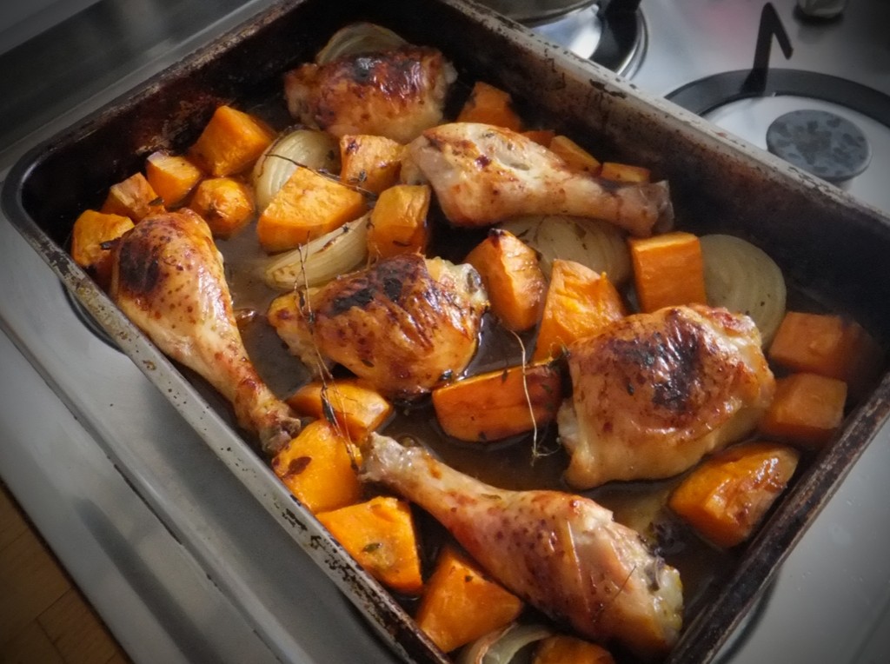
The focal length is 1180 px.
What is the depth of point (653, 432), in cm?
45.7
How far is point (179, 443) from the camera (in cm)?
51.0
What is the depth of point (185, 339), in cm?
50.6
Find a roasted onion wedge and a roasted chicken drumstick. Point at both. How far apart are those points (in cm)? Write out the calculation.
Roasted onion wedge: at (744, 282), depth ≈ 51.4 cm
Roasted chicken drumstick: at (547, 548), depth ≈ 43.4 cm
Gap in the image plane ≈ 13.7 cm
Depth gap = 51.4 − 43.4 = 8.0 cm
Straight-line distance = √(gap in the image plane² + depth gap²) = √(13.7² + 8.0²) = 15.9 cm
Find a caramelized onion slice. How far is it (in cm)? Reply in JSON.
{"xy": [575, 243], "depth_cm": 53.1}
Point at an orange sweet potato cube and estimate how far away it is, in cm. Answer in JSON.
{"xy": [734, 489], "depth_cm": 45.6}
